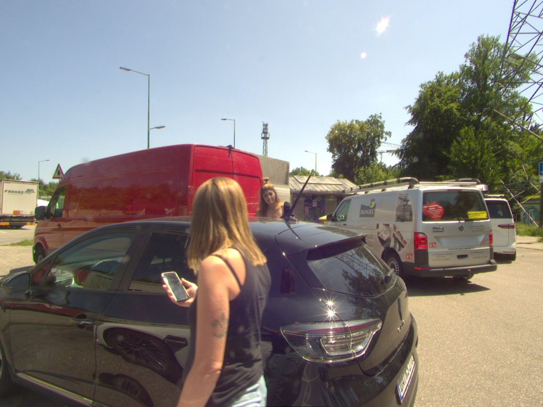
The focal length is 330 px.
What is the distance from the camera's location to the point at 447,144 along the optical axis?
49.7 meters

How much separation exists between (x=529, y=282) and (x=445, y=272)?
2575 millimetres

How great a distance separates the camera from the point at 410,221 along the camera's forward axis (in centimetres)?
619

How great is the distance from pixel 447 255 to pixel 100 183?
6638 millimetres

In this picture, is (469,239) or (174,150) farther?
(469,239)

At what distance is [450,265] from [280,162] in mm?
5046

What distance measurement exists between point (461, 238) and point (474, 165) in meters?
29.8

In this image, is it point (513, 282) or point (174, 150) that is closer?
point (174, 150)

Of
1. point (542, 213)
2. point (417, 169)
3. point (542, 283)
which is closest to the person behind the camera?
point (542, 283)

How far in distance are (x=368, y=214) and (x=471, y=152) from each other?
28327 mm

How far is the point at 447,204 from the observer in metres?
6.77

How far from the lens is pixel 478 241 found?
236 inches

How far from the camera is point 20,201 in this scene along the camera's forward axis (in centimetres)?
2943

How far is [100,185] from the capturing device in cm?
666

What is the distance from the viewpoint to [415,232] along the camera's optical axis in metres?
6.01

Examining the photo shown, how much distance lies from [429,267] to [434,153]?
48.7 m

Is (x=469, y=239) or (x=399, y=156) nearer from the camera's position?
(x=469, y=239)

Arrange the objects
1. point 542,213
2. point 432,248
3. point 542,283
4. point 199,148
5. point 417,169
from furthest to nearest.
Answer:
point 417,169
point 542,213
point 542,283
point 432,248
point 199,148

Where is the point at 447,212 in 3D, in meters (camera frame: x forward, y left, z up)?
(5.95, -3.25, -0.16)

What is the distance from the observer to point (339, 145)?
202 ft

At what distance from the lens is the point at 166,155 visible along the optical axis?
17.7 feet

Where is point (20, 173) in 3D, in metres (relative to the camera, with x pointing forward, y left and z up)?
(77.50, 55.44, 6.42)

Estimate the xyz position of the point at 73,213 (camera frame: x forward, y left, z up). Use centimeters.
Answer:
(733, 419, -21)
